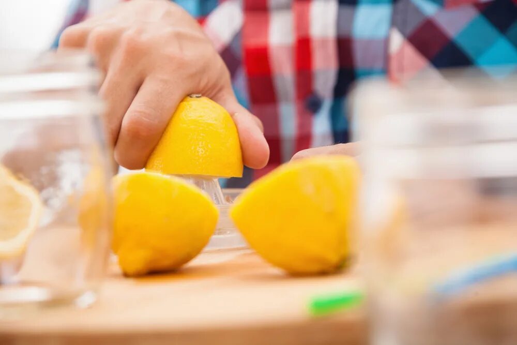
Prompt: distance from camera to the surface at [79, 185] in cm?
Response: 39.6 cm.

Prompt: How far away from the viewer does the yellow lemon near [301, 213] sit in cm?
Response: 41.9 cm.

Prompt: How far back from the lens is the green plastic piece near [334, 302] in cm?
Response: 35.8 cm.

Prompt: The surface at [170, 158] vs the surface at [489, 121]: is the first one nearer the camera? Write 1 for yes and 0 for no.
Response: 0

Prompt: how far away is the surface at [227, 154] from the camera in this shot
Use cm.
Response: 56.4 cm.

